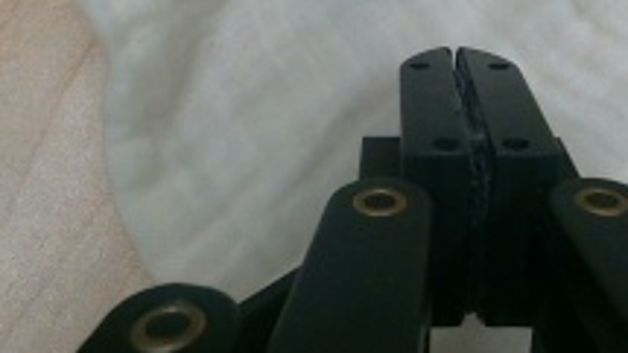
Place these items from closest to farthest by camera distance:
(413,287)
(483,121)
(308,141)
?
(413,287)
(483,121)
(308,141)

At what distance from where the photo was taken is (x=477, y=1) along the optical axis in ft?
0.379

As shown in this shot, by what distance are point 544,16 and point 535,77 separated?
0.013 metres

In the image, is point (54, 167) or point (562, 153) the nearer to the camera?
point (562, 153)

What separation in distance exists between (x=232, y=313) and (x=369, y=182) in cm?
2.3

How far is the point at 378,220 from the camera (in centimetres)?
7.1

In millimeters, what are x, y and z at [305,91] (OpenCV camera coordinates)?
(-1, -15, 114)

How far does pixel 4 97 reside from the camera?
4.60 inches

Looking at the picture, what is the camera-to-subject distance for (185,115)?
11.4 centimetres

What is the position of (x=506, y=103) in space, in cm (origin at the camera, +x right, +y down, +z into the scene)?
(2.7, -1.0, 8.5)

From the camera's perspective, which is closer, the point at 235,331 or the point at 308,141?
the point at 235,331

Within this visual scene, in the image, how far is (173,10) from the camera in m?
0.119

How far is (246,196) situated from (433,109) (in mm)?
39

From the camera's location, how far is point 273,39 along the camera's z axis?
4.58 inches

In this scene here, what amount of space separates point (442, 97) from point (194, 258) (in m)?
0.049

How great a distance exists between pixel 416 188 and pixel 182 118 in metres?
0.053

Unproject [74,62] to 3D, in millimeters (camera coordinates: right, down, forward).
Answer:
(-42, -20, 117)

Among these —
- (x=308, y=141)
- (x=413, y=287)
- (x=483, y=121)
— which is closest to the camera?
(x=413, y=287)

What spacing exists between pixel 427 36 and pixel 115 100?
0.186 feet

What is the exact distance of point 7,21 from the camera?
12.0 cm

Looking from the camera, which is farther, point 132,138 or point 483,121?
point 132,138

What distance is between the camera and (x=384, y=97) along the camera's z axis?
0.111 m

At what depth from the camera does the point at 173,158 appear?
0.370 ft
